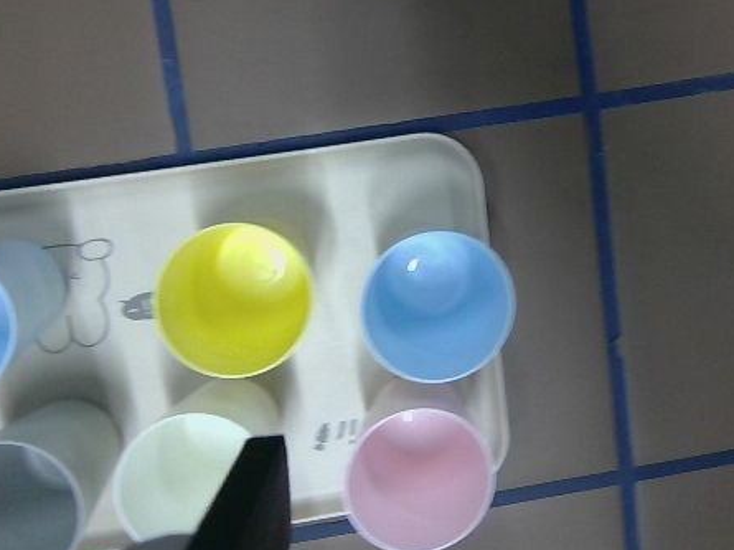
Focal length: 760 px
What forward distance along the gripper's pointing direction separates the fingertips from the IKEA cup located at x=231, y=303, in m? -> about 0.269 m
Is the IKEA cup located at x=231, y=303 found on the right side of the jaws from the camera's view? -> no
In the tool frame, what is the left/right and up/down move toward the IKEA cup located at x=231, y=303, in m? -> 0.143 m left, 0.047 m down
